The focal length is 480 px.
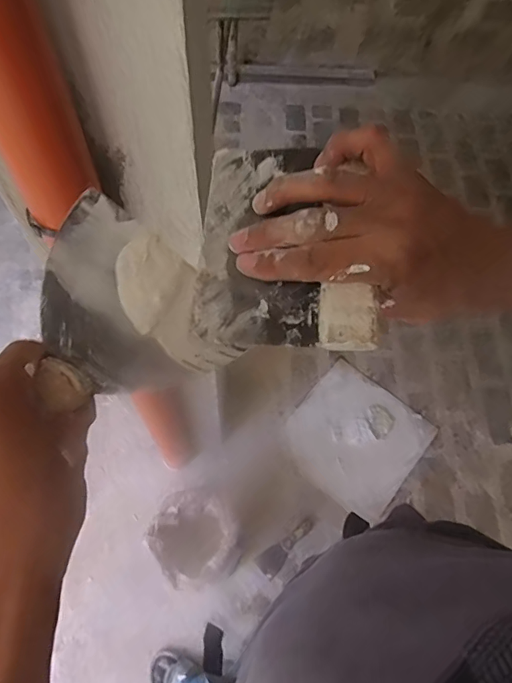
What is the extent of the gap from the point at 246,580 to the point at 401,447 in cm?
62.5

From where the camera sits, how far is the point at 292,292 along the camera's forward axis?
294 mm

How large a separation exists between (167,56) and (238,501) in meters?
1.208

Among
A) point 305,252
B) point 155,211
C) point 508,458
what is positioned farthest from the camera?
point 508,458

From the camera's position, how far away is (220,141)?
2.044m

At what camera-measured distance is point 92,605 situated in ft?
4.140

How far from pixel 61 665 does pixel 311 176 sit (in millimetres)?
1378

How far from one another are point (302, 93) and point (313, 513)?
176.0 centimetres

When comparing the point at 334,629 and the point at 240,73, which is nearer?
the point at 334,629

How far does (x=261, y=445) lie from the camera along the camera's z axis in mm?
1484

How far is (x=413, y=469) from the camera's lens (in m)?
1.527

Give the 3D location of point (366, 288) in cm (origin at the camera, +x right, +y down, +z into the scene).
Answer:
(6.5, -3.1, 28.1)

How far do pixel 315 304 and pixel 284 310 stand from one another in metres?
0.019

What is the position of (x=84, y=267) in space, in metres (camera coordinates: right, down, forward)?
(-0.105, -0.045, 0.293)

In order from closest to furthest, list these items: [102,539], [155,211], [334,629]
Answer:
[334,629] < [155,211] < [102,539]

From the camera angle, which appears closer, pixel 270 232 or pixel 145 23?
pixel 270 232

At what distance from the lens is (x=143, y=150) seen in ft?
1.761

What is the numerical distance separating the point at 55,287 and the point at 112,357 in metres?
0.054

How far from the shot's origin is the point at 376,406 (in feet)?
5.174

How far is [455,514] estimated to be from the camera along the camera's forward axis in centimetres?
148.6

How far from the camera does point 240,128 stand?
2116 millimetres

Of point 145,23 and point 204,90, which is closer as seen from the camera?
point 145,23

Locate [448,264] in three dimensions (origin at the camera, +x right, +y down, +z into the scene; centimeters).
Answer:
(11.0, -4.4, 27.5)
